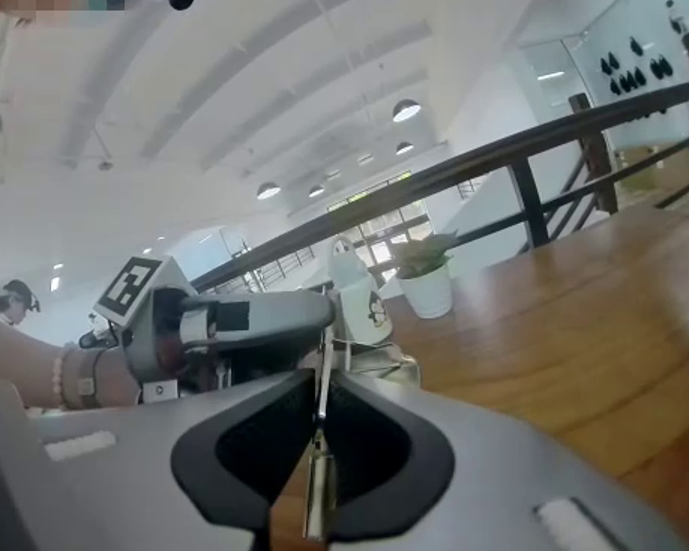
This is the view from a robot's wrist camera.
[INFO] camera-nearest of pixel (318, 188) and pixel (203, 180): pixel (203, 180)
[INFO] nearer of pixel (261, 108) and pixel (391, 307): pixel (391, 307)
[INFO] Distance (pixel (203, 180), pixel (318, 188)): 2.98 metres
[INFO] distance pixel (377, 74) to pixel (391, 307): 4.90 metres
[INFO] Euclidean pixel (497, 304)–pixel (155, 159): 5.26 metres
